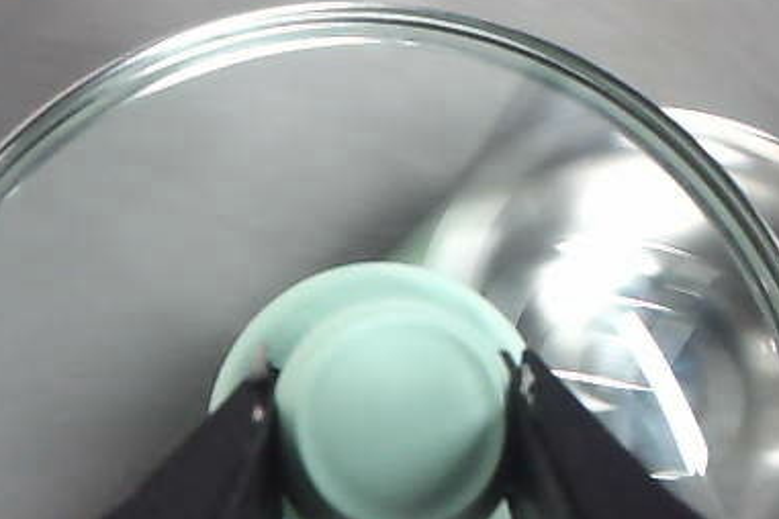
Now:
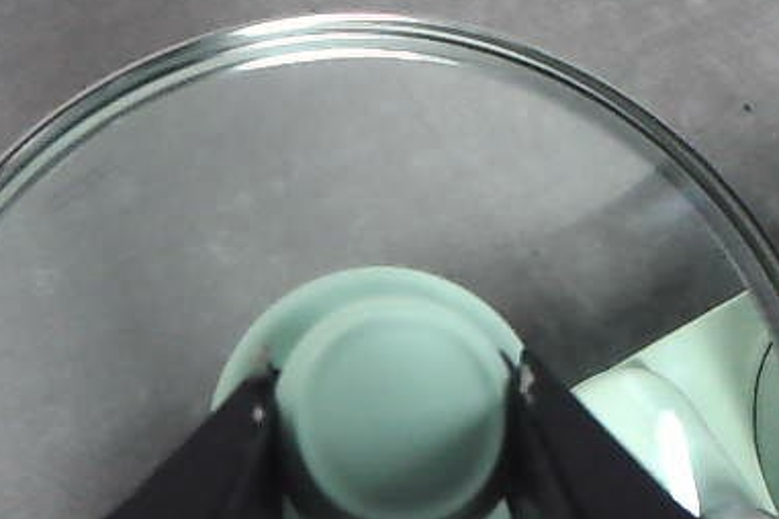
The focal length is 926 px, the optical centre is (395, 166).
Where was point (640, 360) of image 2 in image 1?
hidden
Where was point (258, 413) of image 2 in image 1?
on the gripper
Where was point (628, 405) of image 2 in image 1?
hidden
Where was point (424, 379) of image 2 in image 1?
moved
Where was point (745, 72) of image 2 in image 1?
hidden
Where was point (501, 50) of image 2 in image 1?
moved
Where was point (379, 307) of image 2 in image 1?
moved
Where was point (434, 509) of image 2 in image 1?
moved
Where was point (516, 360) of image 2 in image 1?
on the gripper
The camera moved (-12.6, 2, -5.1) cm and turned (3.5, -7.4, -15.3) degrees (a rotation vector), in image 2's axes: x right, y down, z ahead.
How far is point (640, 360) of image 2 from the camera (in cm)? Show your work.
Same point in image 1: hidden, so can't triangulate
Depth ≈ 38.2 cm
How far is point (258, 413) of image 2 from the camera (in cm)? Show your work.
Same point in image 1: it moves with the camera, so can't triangulate
Depth ≈ 10.3 cm
